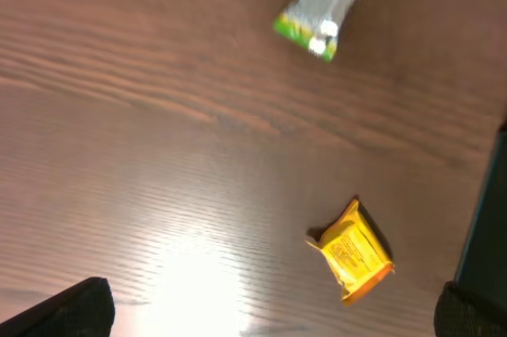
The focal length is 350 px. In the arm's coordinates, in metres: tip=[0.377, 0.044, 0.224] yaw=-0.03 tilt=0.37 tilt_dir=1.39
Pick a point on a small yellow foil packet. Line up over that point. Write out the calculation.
Small yellow foil packet: pixel (350, 246)
Going straight down, the gripper lands at: (256, 185)
Offset right in the picture: about 0.083 m
Offset up in the picture: about -0.051 m
Picture right, in the arm's axes = (cos(yaw), sin(yaw)) = (cos(-0.03), sin(-0.03)) = (1.000, -0.030)
Picture up, in the arm's axes = (-sin(yaw), cos(yaw)) = (0.030, 1.000)
Move = offset right * picture right + offset up * picture up = 0.083 * (1.000, -0.030) + (-0.051) * (0.030, 1.000) = (0.081, -0.053) m
Target = tip + move = (0.377, 0.044) + (0.081, -0.053) = (0.458, -0.009) m
Length of the move = sqrt(0.081^2 + (-0.053)^2) = 0.097 m
Lined up already (within 0.02 m)? 0.097 >= 0.02, so no
